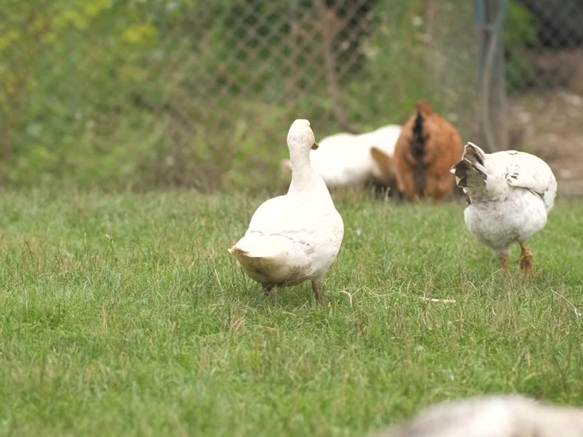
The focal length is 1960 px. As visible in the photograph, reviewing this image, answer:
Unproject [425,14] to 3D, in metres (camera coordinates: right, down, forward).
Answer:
(1.35, -2.05, 19.81)

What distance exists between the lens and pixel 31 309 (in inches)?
360

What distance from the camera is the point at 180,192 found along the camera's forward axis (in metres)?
16.8

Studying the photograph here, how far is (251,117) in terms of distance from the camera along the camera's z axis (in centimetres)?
1913

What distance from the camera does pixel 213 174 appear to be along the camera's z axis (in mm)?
18333

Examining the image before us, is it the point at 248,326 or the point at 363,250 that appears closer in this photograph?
the point at 248,326

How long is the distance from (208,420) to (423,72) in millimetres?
13242

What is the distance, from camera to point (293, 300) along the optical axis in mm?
9760

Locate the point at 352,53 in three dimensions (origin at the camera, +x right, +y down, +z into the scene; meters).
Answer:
(0.61, -1.65, 19.63)

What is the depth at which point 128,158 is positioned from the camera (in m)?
19.4

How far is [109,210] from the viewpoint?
14.5m

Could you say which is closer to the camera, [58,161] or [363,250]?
[363,250]

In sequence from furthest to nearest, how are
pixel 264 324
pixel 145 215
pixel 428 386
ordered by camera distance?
pixel 145 215, pixel 264 324, pixel 428 386

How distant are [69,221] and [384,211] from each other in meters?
2.32

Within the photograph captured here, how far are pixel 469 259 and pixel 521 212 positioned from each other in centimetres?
144

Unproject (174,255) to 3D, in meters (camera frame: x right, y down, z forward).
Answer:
(-0.67, 0.21, 11.26)

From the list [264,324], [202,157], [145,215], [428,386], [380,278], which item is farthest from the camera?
[202,157]

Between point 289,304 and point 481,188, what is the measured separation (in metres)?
1.36

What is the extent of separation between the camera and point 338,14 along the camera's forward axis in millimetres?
19942

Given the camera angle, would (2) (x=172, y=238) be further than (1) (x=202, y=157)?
No

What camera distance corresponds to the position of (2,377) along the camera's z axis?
7.63 metres

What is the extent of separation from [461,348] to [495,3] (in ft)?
35.3

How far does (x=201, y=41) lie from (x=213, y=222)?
6239mm
